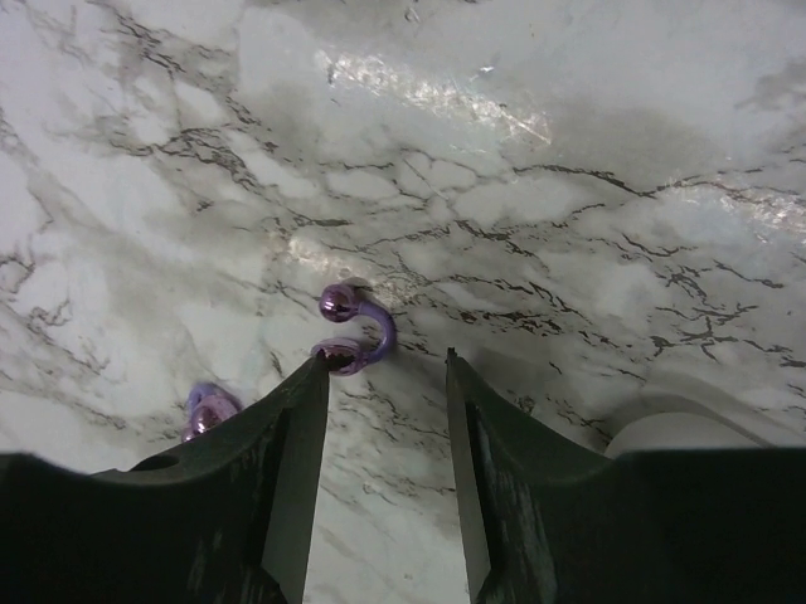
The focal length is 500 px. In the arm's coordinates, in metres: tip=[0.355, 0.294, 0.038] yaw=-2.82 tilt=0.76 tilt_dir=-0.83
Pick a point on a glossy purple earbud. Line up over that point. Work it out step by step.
Glossy purple earbud: at (340, 302)
Spot straight below the gripper: (406, 354)
Offset right in the picture: about -0.018 m
Offset up in the picture: about 0.019 m
Picture right, in the arm's axes = (cos(yaw), sin(yaw)) = (cos(-2.82), sin(-2.82)) = (-0.949, -0.316)
Picture up, in the arm's axes = (-sin(yaw), cos(yaw)) = (0.316, -0.949)
Move = offset right * picture right + offset up * picture up = -0.018 * (-0.949, -0.316) + 0.019 * (0.316, -0.949) = (0.023, -0.012) m
Target = tip + move = (0.355, 0.294) + (0.023, -0.012) = (0.378, 0.282) m
Length of the move = sqrt(0.023^2 + (-0.012)^2) = 0.026 m
Lined up before the move (within 0.02 m)? 0.026 >= 0.02, so no
